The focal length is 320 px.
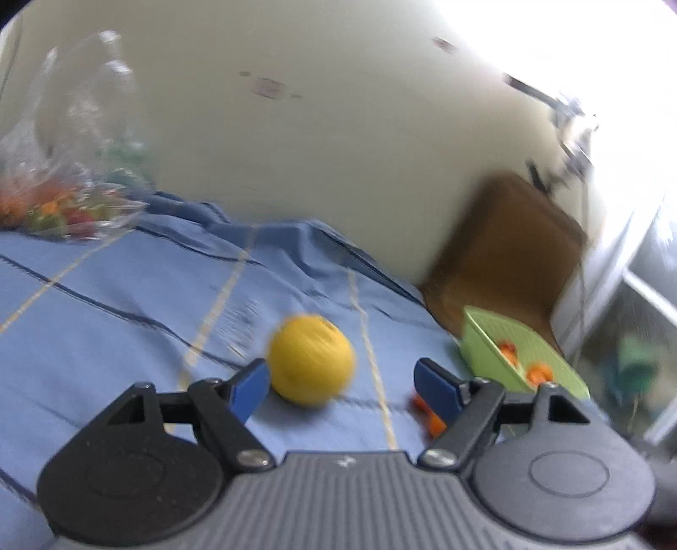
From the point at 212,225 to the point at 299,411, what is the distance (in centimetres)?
29.2

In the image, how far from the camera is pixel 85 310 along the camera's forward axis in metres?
0.187

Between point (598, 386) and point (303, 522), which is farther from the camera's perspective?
point (598, 386)

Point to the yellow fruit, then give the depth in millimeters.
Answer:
(311,359), 199 millimeters

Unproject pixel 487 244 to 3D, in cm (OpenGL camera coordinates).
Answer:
(24.4, 8.1, -50.3)

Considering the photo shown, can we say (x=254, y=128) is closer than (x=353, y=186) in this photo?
Yes

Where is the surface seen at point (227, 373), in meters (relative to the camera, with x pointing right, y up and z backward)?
(-0.086, -0.060, -0.213)

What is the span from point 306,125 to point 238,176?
4.67 inches

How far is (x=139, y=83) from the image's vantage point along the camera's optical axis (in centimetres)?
29.4

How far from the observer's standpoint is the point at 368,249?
1.639 feet

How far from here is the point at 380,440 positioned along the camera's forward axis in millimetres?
218

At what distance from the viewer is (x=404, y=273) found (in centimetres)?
53.3

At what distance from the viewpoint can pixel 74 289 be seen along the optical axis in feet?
0.643

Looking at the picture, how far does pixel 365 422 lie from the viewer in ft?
0.756

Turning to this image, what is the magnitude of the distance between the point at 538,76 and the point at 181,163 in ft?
1.966

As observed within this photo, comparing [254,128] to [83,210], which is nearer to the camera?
[83,210]

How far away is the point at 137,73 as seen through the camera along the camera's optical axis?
285 mm

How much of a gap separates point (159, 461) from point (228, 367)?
17.6cm
